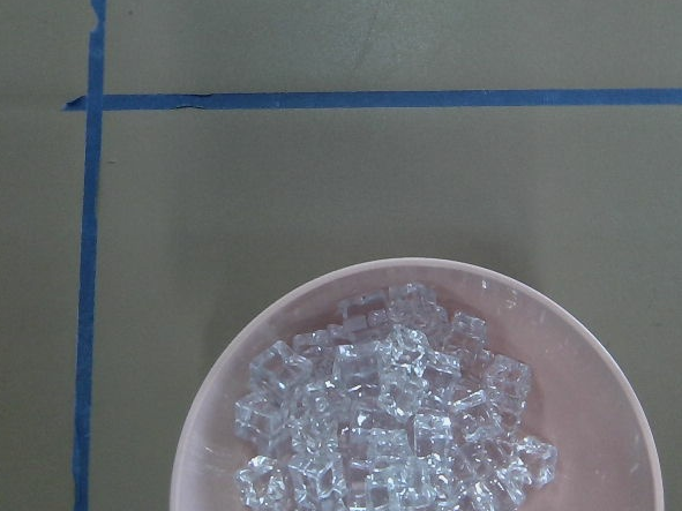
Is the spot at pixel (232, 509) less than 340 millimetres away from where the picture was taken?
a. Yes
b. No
a
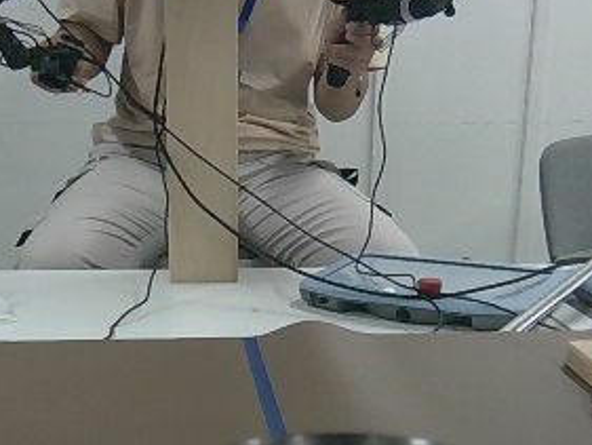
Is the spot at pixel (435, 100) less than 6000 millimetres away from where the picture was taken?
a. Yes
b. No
a
